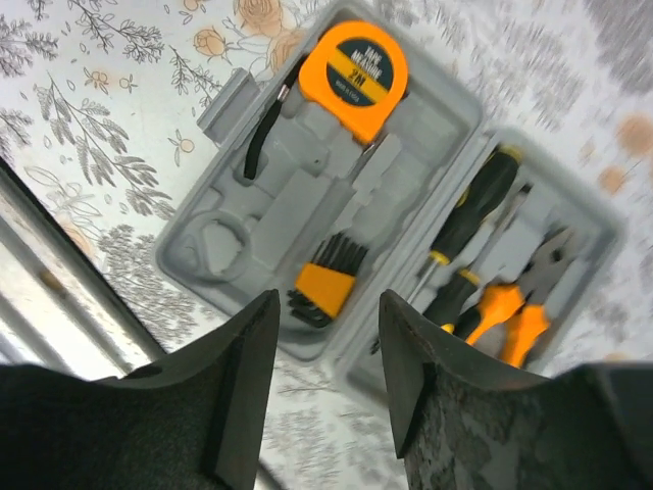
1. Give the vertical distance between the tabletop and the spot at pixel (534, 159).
22 millimeters
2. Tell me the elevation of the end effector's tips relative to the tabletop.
114 millimeters
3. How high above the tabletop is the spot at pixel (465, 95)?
22 millimeters
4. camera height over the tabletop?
262 millimeters
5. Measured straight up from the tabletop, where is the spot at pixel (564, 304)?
18 millimeters
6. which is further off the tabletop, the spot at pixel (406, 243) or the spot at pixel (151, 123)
the spot at pixel (406, 243)
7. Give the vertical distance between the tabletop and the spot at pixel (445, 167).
20 millimeters
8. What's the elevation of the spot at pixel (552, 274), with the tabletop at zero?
22 millimeters
